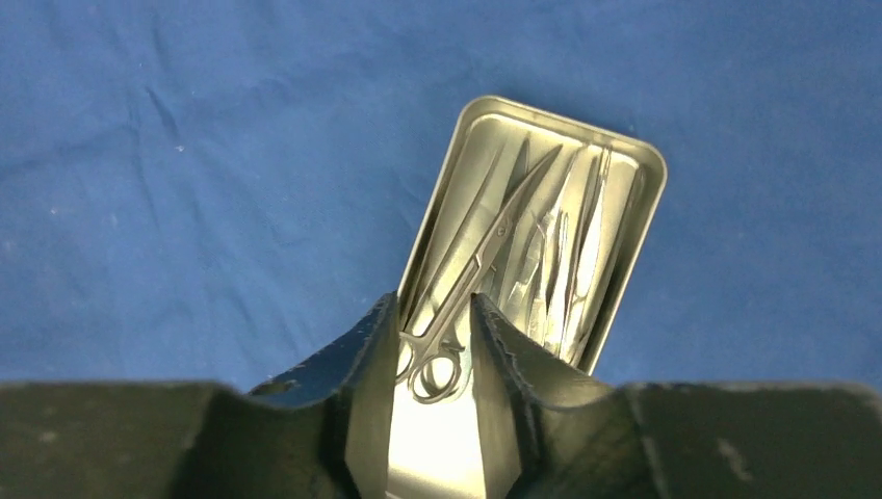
(1) How much further along its pointing direction must the tool tip go to reach the level of the scissors at pixel (433, 347) in inches? Leave out the unit.
Solution: 0.7
(2) Determine the axial distance between the fingertips and the small rectangular steel tray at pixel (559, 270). Give it in inches. Leave out the unit.
Solution: 1.6
(3) how far sideways is the small rectangular steel tray from the tool tip
Give it in inches. Leave out the unit. Use signs: + is right.
Solution: +2.2
